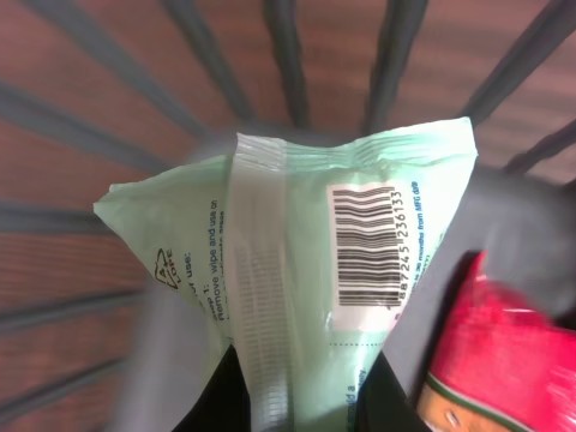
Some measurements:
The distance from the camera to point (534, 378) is 0.16 m.
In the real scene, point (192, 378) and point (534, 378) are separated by 0.17 m, point to point.
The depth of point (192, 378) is 0.22 m.
